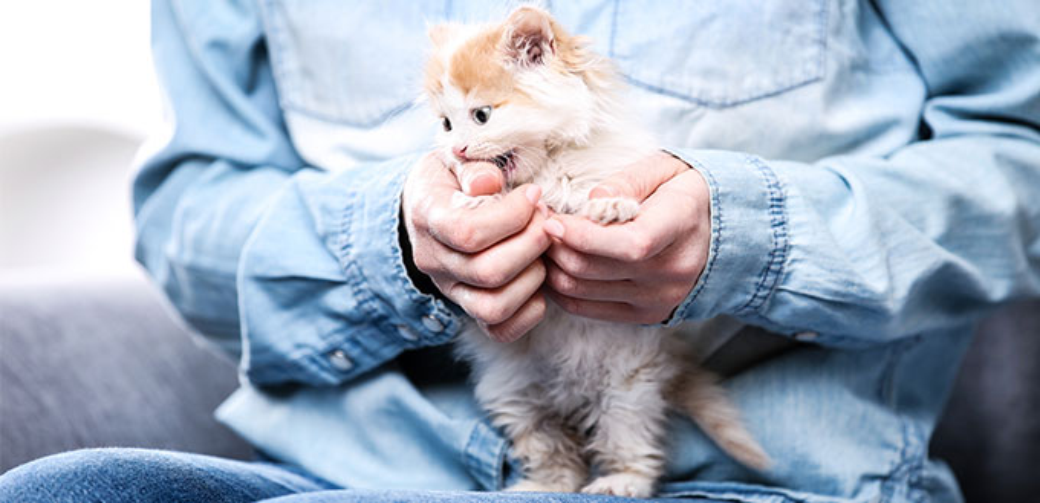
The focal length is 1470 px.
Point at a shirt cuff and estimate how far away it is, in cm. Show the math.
Position in the image: (334, 282)
Edges: (305, 382), (367, 165)
Size in the image = sqrt((367 - 305)**2 + (382 - 165)**2) = 226 px
Actual size ~ 10.0 cm
Depth = focal length * actual size / size in the image = 1470 * 10.0 / 226 = 65.0 cm
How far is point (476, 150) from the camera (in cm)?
58.0
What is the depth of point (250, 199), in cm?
69.8
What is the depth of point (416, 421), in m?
0.663
